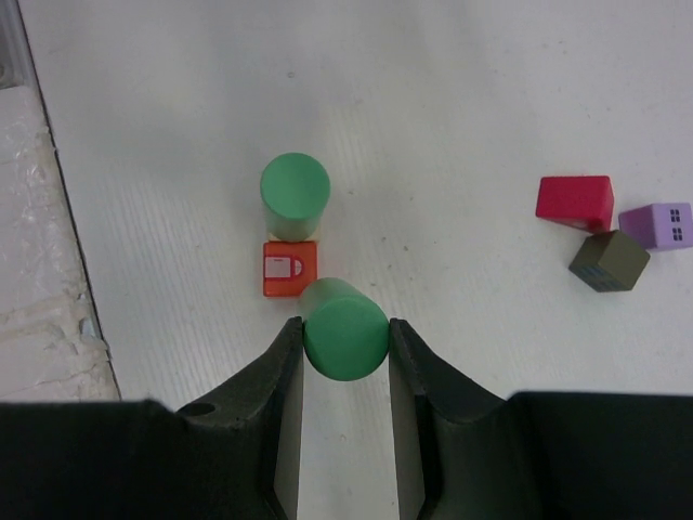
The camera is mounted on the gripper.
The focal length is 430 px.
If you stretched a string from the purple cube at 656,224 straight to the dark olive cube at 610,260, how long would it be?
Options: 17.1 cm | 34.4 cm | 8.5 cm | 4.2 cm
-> 4.2 cm
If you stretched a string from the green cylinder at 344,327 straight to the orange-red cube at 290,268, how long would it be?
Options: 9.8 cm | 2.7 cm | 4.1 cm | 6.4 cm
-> 9.8 cm
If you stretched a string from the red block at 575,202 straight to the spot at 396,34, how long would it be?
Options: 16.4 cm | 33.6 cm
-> 16.4 cm
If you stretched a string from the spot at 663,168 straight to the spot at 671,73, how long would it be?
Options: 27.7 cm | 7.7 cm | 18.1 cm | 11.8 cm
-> 7.7 cm
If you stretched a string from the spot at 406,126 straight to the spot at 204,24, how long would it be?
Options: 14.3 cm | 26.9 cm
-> 14.3 cm
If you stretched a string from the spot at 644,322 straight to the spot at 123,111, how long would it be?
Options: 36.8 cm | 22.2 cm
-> 36.8 cm
